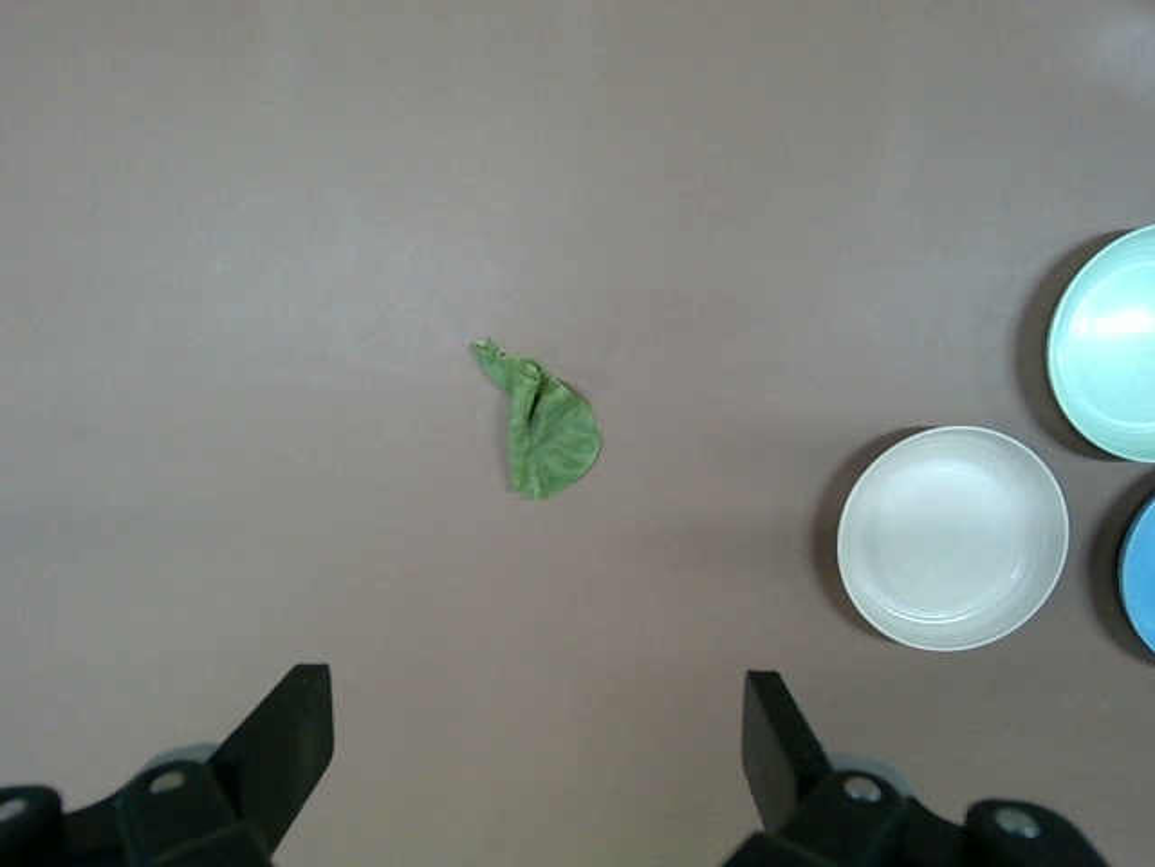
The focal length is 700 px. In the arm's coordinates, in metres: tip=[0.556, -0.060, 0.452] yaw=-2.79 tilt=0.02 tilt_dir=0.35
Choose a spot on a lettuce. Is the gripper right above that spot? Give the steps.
Lettuce: at (544, 430)
Going straight down, the gripper lands at: (581, 467)
Gap right in the image ≈ -0.032 m
Gap up in the image ≈ 0.033 m
Image right, in the arm's axes = (cos(yaw), sin(yaw)) = (cos(-2.79), sin(-2.79)) = (-0.939, -0.344)
Image up, in the arm's axes = (-sin(yaw), cos(yaw)) = (0.344, -0.939)
Move = gap right × image right + gap up × image up = -0.032 × (-0.939, -0.344) + 0.033 × (0.344, -0.939) = (0.041, -0.020) m
Target = tip + move = (0.556, -0.060) + (0.041, -0.020) = (0.597, -0.080) m
Distance to move = √(0.041² + (-0.020)²) = 0.046 m
Lined up (within 0.02 m)? 0.046 ≥ 0.02, so no
